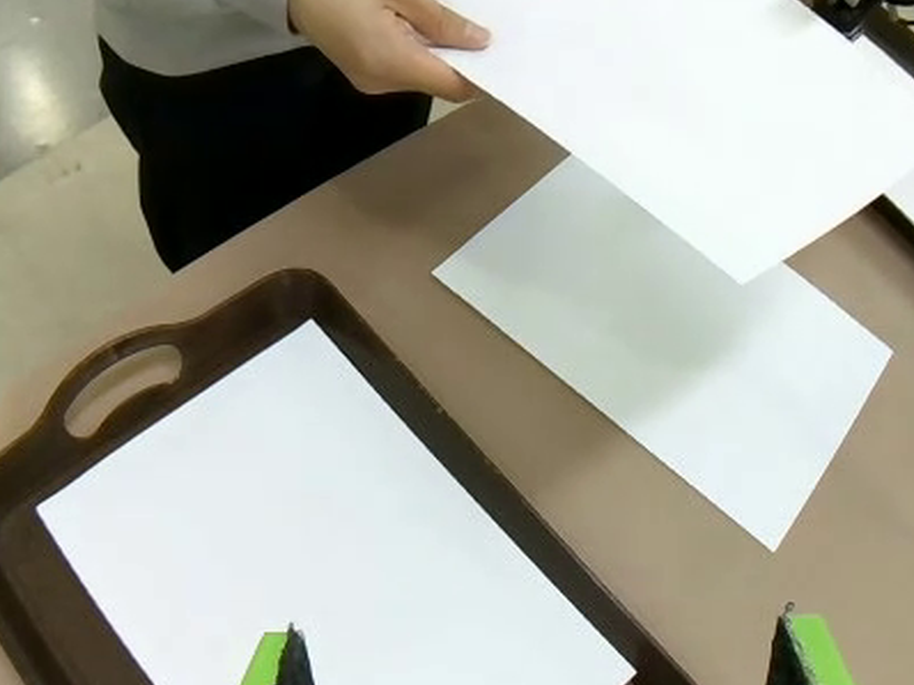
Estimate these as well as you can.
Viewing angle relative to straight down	30°
